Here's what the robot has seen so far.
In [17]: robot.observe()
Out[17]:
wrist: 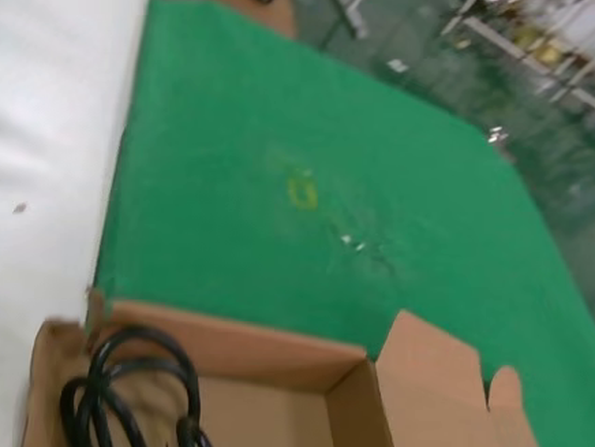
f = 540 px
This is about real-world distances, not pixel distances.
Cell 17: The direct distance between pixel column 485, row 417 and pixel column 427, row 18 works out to four hundred twelve centimetres.
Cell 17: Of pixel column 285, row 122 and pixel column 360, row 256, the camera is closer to pixel column 360, row 256.
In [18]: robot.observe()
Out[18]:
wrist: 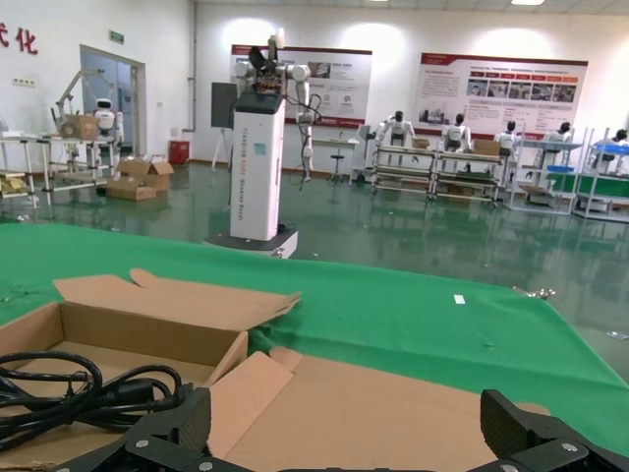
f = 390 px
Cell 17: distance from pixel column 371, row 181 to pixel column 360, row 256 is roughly thirteen centimetres
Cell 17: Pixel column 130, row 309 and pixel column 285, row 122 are thirty-six centimetres apart.
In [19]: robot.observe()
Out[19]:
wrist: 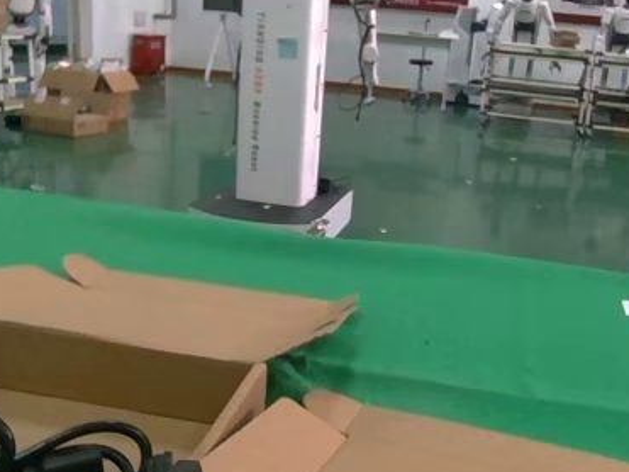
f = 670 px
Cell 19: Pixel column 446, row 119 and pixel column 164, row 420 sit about five hundred sixty centimetres from each other.
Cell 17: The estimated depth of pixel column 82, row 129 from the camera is forty-four centimetres.
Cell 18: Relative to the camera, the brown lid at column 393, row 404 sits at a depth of forty-one centimetres.
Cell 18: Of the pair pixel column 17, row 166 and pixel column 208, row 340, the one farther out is pixel column 17, row 166.
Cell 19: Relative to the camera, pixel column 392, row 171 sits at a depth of four hundred twenty-five centimetres.
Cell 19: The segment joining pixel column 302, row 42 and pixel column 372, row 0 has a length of forty-seven centimetres.
